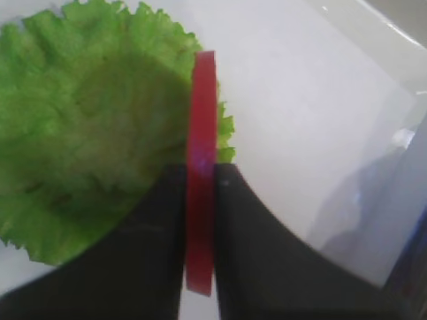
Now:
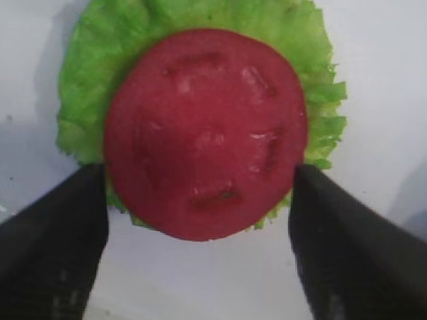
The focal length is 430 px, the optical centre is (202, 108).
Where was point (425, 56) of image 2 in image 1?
[313, 92]
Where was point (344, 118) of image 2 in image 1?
[232, 148]
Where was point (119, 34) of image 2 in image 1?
[15, 74]
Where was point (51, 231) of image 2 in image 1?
on the gripper
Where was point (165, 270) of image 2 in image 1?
hidden
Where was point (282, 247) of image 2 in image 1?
hidden
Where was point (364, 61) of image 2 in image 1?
[258, 97]
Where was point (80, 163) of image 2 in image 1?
out of view
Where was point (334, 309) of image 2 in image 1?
on the gripper
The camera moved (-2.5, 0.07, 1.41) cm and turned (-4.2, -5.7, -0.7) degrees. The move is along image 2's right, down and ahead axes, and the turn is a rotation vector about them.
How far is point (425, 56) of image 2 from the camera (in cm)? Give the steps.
Same point in image 1: (313, 92)
Lens distortion: small
With the camera's turn undone = (313, 92) rotated by (4.2, 5.7, 0.7) degrees = (361, 61)
Disparity in x = 361 - 425 = -64 px
Pixels from centre = 361 - 202 = 159 px
Depth = (focal length * move right - pixels from centre * move ahead) / disparity = (430 * (-2.5) - 159 * 1.41) / (-64) = (-1075 - 224.19) / (-64) = -1299.19 / (-64) = 20.3 cm
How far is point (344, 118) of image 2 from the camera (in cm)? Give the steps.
Same point in image 1: (232, 148)
Lens distortion: small
With the camera's turn undone = (232, 148) rotated by (4.2, 5.7, 0.7) degrees = (275, 117)
Disparity in x = 275 - 344 = -69 px
Pixels from centre = 275 - 202 = 73 px
Depth = (focal length * move right - pixels from centre * move ahead) / disparity = (430 * (-2.5) - 73 * 1.41) / (-69) = (-1075 - 102.93) / (-69) = -1177.93 / (-69) = 17.1 cm
